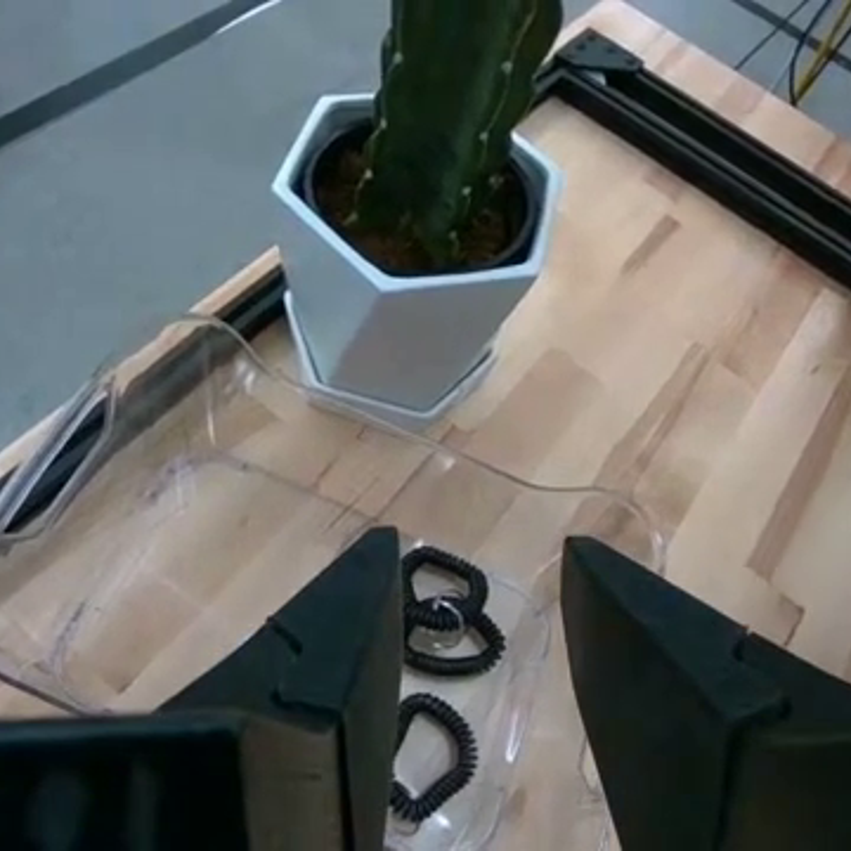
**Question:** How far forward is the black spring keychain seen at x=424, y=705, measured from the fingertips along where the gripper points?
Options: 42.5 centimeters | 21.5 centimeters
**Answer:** 21.5 centimeters

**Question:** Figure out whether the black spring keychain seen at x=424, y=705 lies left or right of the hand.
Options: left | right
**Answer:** left

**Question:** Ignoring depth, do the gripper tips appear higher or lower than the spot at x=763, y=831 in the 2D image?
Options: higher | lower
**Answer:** higher

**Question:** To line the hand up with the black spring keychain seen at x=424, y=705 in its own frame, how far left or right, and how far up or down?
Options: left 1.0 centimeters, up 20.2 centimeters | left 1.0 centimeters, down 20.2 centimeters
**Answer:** left 1.0 centimeters, down 20.2 centimeters

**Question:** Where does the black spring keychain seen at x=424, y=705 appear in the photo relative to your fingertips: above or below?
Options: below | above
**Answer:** below

